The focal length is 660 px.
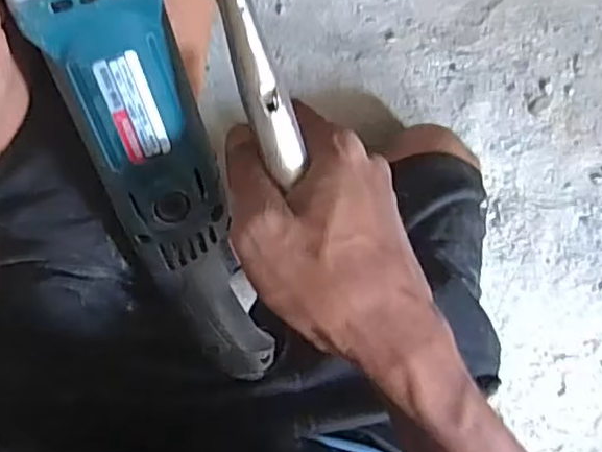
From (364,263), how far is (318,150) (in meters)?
0.054

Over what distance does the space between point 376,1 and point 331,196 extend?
21.80 inches

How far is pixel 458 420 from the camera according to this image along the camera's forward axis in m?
0.272

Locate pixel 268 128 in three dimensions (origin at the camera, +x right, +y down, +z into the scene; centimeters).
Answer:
(-1.4, -4.1, 27.5)

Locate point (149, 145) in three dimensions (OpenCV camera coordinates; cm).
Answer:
(-7.0, -3.7, 29.7)

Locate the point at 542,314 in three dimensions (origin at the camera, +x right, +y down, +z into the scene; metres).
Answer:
(0.274, 0.099, 0.797)

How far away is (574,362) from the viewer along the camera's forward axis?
0.806m

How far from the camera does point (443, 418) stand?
271 millimetres

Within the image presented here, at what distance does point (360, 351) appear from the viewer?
26.9cm

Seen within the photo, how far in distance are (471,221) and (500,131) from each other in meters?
0.203

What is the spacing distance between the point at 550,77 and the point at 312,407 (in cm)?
54.2

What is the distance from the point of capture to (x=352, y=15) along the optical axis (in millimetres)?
755

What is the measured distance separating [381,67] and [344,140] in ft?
1.619

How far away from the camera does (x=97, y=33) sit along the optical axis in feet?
0.860

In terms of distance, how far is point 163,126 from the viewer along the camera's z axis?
0.967 feet

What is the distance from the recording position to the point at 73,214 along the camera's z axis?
0.350 metres

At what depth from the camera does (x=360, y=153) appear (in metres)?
0.298
